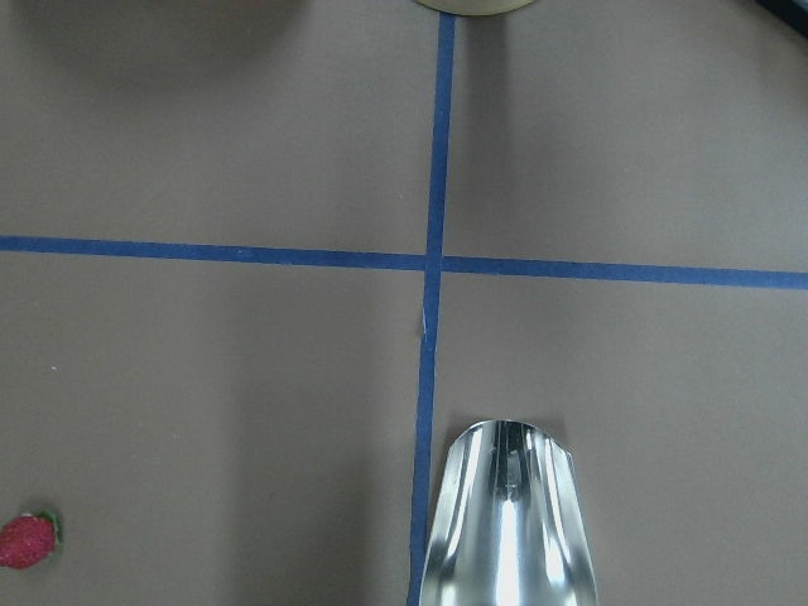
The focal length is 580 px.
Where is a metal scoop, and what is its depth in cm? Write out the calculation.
Pixel: (509, 546)
Edge pixels: (436, 513), (580, 513)
Size in the image = 580 − 436 = 144 px
Actual size ≈ 8.4 cm
Distance = focal length × actual size / size in the image = 580 × 8.4 / 144 = 33.8 cm
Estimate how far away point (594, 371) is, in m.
0.36
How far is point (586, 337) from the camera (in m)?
0.36
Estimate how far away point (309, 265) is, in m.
0.37
